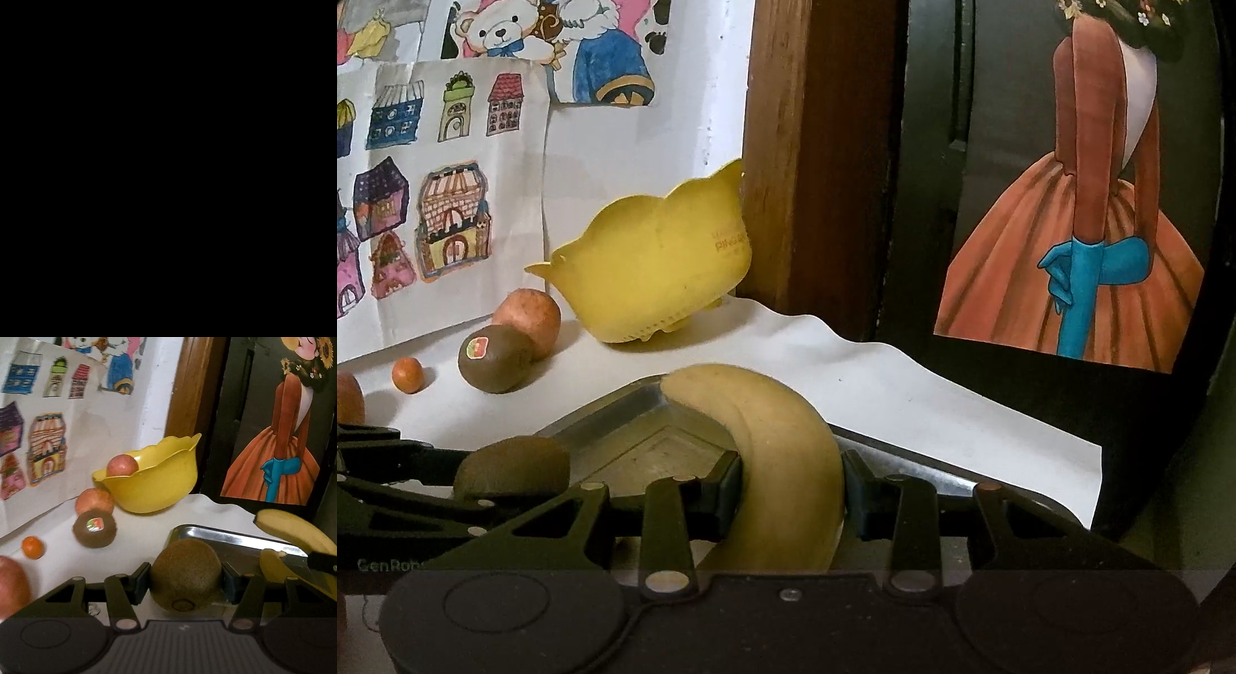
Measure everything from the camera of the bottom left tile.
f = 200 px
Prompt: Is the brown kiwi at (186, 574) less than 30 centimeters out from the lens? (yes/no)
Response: Yes.

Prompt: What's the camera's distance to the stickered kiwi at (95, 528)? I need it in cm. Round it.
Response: Roughly 25 centimeters.

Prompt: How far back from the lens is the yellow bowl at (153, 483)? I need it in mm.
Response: Roughly 311 millimeters.

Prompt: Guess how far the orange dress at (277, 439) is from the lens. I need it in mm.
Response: Roughly 742 millimeters.

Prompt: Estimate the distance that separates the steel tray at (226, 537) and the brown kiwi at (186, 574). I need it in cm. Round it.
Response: Roughly 24 centimeters.

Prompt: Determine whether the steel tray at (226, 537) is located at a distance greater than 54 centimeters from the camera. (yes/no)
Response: No.

